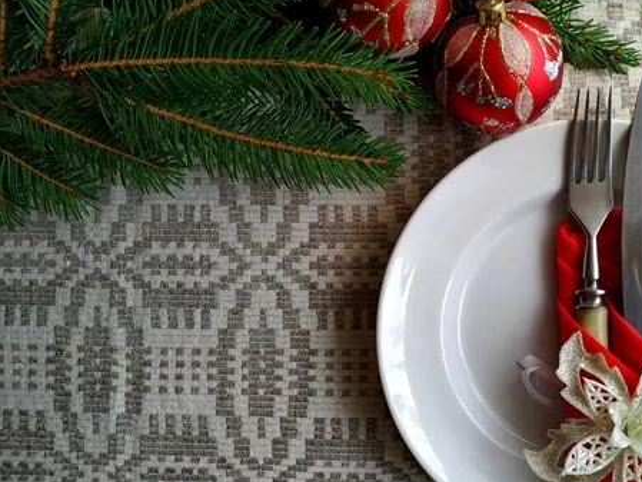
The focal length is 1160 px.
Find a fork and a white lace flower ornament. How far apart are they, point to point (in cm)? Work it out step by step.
Fork: at (591, 202), depth ~ 56.4 cm
White lace flower ornament: at (636, 435), depth ~ 52.6 cm
Difference across the image ~ 10.8 cm
Depth difference = 56.4 - 52.6 = 3.8 cm
Straight-line distance = sqrt(difference across the image**2 + depth difference**2) = sqrt(10.8**2 + 3.8**2) = 11.4 cm
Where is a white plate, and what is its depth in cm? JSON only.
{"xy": [511, 316], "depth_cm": 58.3}
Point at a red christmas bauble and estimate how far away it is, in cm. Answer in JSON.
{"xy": [499, 66], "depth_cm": 50.7}
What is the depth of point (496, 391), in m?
0.582
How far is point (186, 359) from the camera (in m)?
0.600
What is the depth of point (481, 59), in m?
0.509
